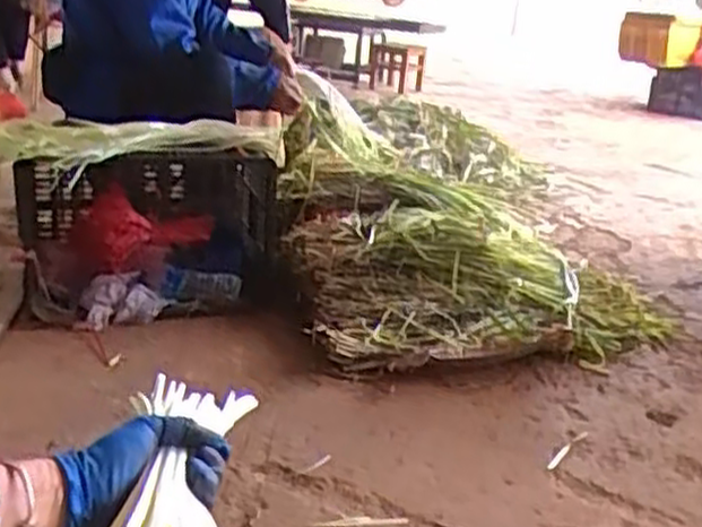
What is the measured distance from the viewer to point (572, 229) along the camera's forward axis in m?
2.440

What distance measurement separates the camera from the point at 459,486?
49.94 inches

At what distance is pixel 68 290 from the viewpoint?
5.842 ft

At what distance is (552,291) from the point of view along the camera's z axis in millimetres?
1780

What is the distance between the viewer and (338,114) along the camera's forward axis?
2.329 metres

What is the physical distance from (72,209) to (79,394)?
19.06 inches

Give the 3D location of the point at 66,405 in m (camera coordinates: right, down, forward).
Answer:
(-0.474, 0.237, 1.473)

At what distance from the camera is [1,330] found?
1.620 m

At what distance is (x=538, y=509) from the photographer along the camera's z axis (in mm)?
1221

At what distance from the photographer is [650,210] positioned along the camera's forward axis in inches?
101.79

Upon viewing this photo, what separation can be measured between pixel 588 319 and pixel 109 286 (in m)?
0.952

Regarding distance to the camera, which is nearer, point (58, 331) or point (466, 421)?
point (466, 421)

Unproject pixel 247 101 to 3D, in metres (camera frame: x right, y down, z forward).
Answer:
(-0.253, -0.395, 2.133)

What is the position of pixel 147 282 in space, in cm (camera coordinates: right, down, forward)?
(-40.5, 3.7, 175.2)

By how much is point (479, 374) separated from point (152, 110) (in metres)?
1.003

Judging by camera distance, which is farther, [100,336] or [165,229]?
[165,229]

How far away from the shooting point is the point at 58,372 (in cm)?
151.6

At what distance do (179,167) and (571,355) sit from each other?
94.3 centimetres

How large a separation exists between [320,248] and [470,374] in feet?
1.392

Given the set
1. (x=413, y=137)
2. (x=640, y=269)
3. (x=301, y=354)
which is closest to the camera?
(x=301, y=354)

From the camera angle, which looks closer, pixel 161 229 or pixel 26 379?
pixel 26 379

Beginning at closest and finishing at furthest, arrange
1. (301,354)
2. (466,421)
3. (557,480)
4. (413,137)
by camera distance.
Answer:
(557,480) → (466,421) → (301,354) → (413,137)

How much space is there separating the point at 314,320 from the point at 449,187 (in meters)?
0.604
